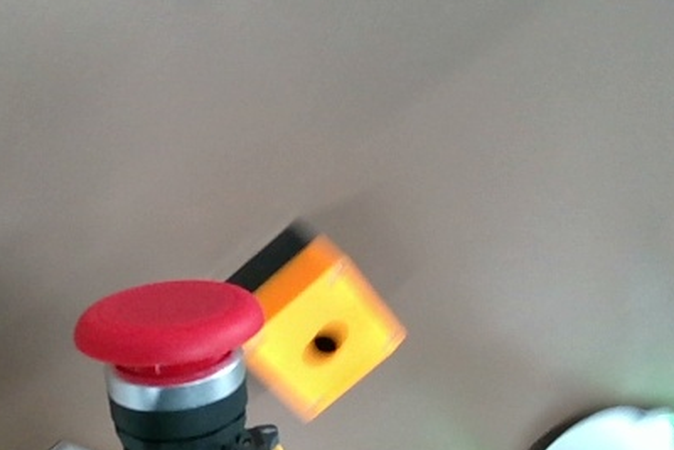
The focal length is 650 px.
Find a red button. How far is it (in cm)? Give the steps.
Position in the image: (172, 331)
Edges: (77, 344), (264, 321)
Span in the image = √((264 − 77)² + (344 − 321)²) = 188 px
Physical span ≈ 4.0 cm
Distance from the camera = focal length × physical span / span in the image = 650 × 4.0 / 188 = 13.8 cm
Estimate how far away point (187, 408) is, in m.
0.133
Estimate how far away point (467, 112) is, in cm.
40.5
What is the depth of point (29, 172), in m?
0.341
